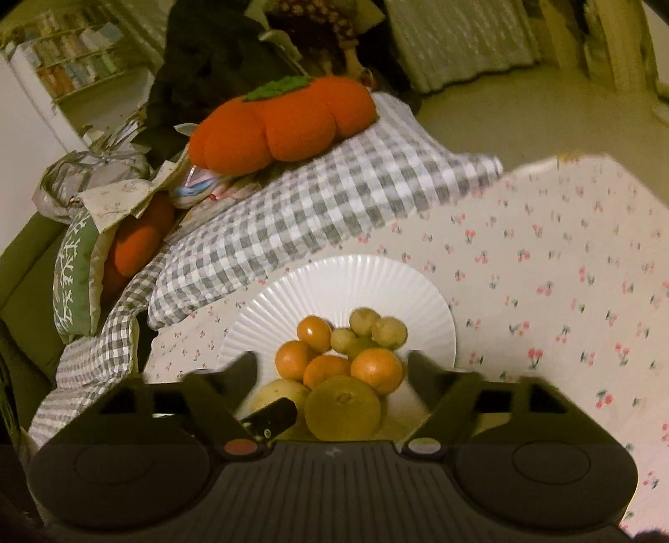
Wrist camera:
(1) Is the spot at pixel (117, 147) out past 80 centimeters from the camera?
Solution: yes
(2) Is the spot at pixel (136, 132) out past 60 centimeters from the camera?
Solution: yes
(3) Is the spot at pixel (185, 122) out past 80 centimeters from the camera?
Solution: yes
(4) Is the spot at pixel (326, 188) out past 90 centimeters from the camera?
Solution: no
(5) Is the spot at pixel (341, 355) out past 40 centimeters from the camera?
Solution: no
